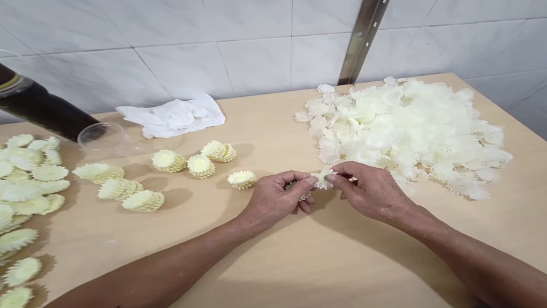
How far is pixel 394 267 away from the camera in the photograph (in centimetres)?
25.9

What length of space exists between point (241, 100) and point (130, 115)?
23.6 cm

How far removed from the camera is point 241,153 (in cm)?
40.5

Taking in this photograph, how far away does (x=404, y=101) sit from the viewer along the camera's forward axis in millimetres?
430

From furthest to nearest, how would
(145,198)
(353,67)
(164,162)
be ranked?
(353,67)
(164,162)
(145,198)

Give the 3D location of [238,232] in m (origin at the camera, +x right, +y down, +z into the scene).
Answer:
(-0.045, 0.134, 0.252)

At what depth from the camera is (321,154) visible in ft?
1.28

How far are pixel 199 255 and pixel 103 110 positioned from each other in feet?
1.64

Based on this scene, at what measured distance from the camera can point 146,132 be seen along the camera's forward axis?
44.0cm

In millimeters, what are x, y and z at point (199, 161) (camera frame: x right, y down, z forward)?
(-128, 17, 354)

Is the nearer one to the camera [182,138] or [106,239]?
[106,239]

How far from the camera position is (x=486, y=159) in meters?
0.36

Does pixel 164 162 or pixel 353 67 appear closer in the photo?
pixel 164 162

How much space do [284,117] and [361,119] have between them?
170mm

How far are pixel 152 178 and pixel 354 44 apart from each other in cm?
56.7

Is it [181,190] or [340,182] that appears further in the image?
[181,190]

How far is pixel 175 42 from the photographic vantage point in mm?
391

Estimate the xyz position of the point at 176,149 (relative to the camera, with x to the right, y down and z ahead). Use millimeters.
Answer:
(-198, -12, 425)

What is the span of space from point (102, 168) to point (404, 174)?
1.729ft

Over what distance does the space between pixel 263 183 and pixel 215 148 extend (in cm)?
13.4

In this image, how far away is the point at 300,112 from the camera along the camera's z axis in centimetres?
46.5

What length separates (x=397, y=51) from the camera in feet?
1.56

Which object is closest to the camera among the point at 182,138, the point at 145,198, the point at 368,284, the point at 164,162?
the point at 368,284
